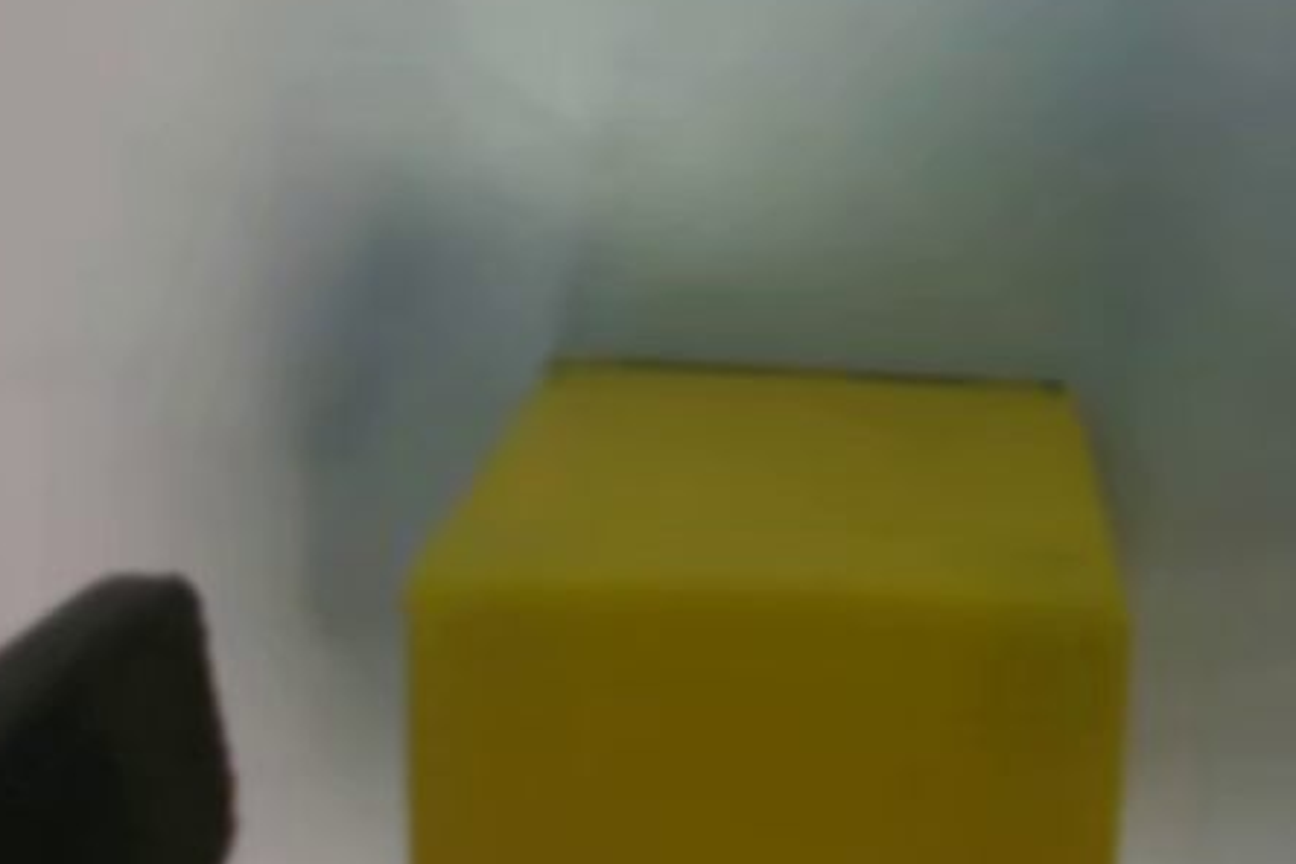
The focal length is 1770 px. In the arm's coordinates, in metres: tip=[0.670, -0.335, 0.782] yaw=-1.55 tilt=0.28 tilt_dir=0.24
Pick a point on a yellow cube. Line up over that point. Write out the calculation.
Yellow cube: at (766, 614)
Spot straight below the gripper: (889, 637)
Gap right in the image ≈ -0.006 m
Gap up in the image ≈ 0.012 m
Image right, in the arm's axes = (cos(yaw), sin(yaw)) = (cos(-1.55), sin(-1.55)) = (0.021, -1.000)
Image up, in the arm's axes = (-sin(yaw), cos(yaw)) = (1.000, 0.021)
Move = gap right × image right + gap up × image up = -0.006 × (0.021, -1.000) + 0.012 × (1.000, 0.021) = (0.012, 0.006) m
Target = tip + move = (0.670, -0.335) + (0.012, 0.006) = (0.682, -0.329) m
Length of the move = √(0.012² + 0.006²) = 0.013 m
Lined up already (within 0.02 m)? 0.013 < 0.02, so yes
